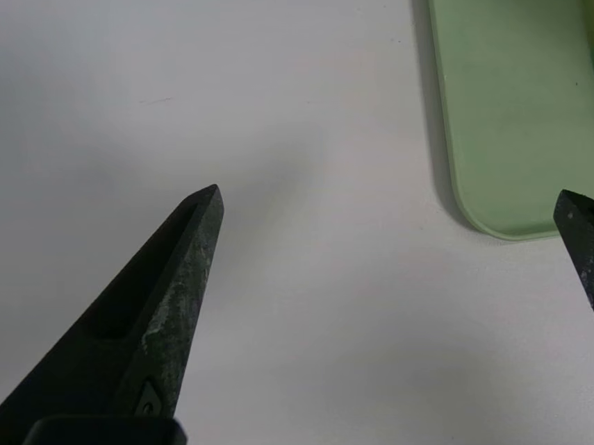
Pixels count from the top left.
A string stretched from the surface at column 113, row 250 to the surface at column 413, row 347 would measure sixteen centimetres.
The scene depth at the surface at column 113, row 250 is twenty-three centimetres.
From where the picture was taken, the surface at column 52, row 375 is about seven centimetres away.
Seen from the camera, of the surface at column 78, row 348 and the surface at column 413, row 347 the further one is the surface at column 413, row 347.
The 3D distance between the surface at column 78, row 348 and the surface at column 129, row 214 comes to sixteen centimetres.
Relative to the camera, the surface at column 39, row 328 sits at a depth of twenty-three centimetres.
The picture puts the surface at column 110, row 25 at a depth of twenty-four centimetres.
